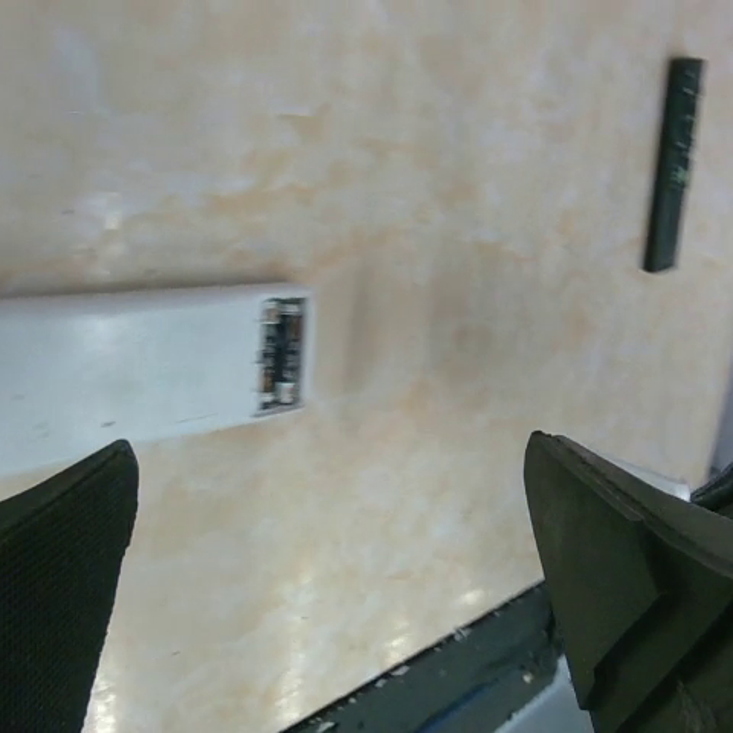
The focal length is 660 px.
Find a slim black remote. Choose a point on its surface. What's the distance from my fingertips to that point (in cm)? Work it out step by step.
Where the fingertips would meet: at (340, 452), depth ≈ 14.9 cm
Slim black remote: at (672, 161), depth ≈ 47.7 cm
Forward = object depth - fingertip depth = 47.7 - 14.9 = 32.8 cm
Right of the fingertips ≈ 24.2 cm
Down from the fingertips ≈ -16.9 cm
Total distance = √(forward² + right² + down²) = √(32.8² + 24.2² + (-16.9)²) = 44.1 cm
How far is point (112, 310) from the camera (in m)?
0.210
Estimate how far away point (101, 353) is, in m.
0.211
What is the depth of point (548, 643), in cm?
54.9
